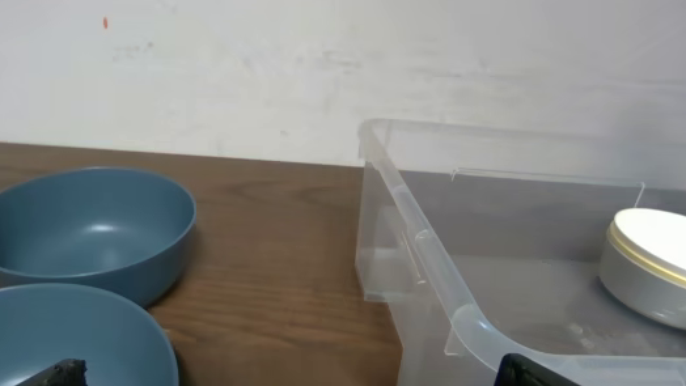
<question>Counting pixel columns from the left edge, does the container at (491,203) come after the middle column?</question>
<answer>yes</answer>
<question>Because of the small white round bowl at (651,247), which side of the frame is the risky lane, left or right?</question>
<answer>right</answer>
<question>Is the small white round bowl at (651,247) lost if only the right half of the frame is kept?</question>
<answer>no</answer>
